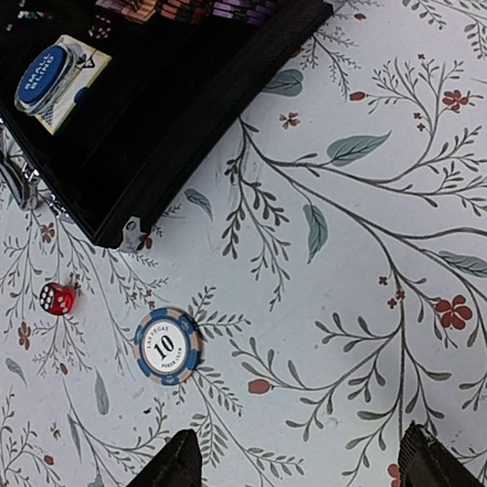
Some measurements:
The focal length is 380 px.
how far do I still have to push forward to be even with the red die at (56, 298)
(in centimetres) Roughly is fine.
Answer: 10 centimetres
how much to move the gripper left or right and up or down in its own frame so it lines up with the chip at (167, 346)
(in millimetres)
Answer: Left: 66 millimetres; down: 30 millimetres
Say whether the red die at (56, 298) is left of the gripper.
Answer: Yes
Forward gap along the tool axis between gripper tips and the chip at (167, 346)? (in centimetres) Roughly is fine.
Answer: 8 centimetres
